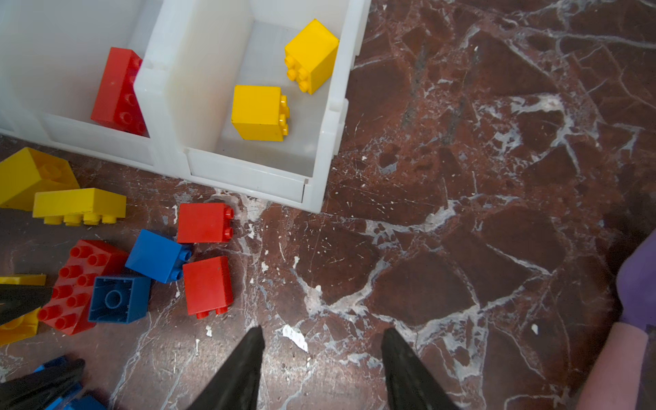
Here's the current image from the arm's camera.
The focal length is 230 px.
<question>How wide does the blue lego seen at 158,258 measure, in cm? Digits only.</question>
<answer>4.2</answer>
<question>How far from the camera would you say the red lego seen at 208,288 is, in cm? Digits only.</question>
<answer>18.9</answer>
